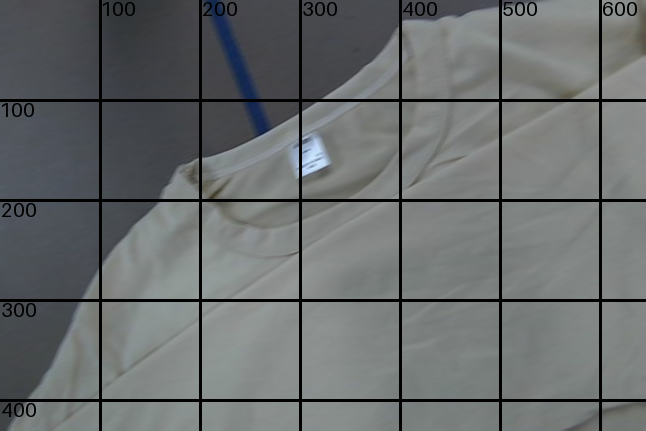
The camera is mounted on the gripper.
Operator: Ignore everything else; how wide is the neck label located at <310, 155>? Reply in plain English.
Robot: Approximately 20 mm.
